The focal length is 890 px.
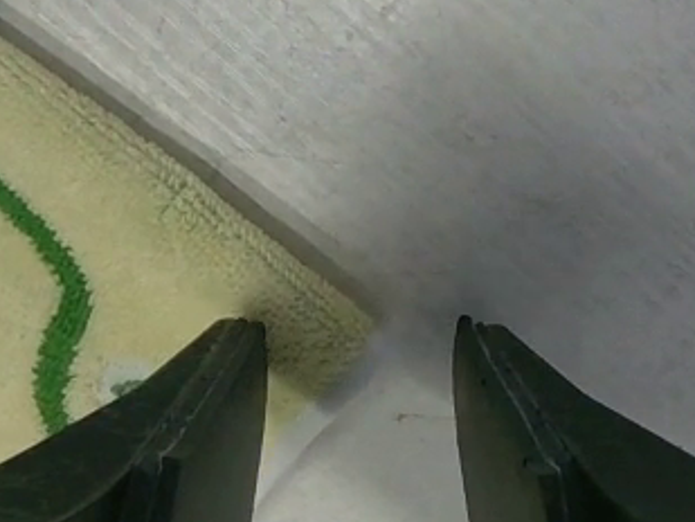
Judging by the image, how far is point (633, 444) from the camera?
88 millimetres

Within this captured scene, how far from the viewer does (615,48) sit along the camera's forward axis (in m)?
0.12

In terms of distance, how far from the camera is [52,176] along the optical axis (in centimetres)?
16.4

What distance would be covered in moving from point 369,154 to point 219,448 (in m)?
0.06

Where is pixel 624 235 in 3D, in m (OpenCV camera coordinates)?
(0.042, -0.004, 0.133)

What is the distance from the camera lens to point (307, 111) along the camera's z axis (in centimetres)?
14.0

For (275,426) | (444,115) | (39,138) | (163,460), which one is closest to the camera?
(163,460)

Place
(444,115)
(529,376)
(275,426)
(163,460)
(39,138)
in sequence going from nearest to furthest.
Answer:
(163,460), (529,376), (444,115), (39,138), (275,426)

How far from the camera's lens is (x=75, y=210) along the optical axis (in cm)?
16.7

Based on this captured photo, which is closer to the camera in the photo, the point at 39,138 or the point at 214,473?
the point at 214,473

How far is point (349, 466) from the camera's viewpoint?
0.18 metres

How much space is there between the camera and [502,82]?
0.13 m

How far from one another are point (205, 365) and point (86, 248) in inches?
2.70

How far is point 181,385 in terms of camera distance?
0.11 meters

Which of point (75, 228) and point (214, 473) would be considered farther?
point (75, 228)

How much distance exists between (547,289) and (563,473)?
65 mm

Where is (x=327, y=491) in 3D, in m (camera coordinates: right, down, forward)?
(-0.004, 0.048, 0.186)

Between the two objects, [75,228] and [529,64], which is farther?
[75,228]

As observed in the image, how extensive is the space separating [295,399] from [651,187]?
0.08m

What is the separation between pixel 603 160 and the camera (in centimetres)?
12.7

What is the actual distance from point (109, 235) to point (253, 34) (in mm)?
54

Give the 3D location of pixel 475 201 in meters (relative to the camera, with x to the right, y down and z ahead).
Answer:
(0.020, -0.009, 0.138)

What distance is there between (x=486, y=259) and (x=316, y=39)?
0.04 m
